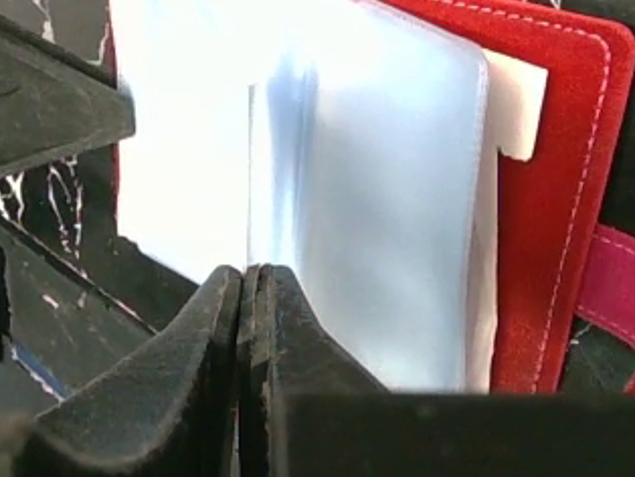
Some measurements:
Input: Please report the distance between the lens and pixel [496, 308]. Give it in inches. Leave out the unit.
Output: 7.2
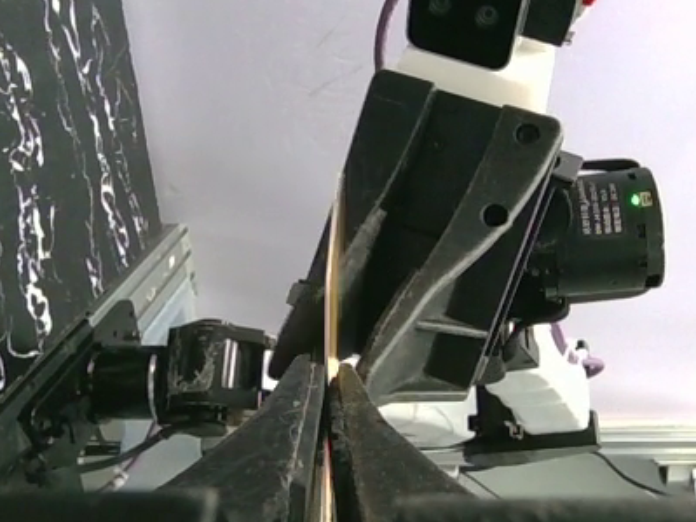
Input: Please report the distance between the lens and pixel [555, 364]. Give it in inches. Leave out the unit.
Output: 19.0
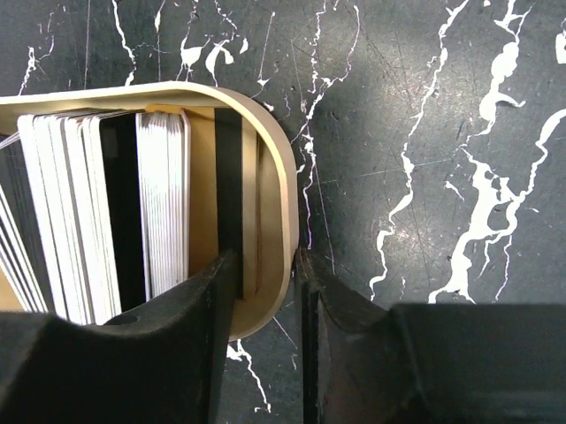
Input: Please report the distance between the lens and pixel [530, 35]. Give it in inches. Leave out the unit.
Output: 5.1
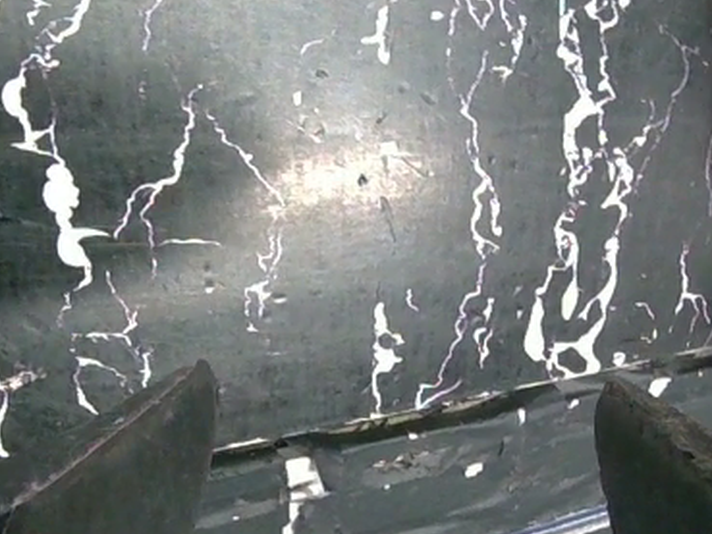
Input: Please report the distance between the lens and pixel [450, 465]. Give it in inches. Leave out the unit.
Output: 11.7
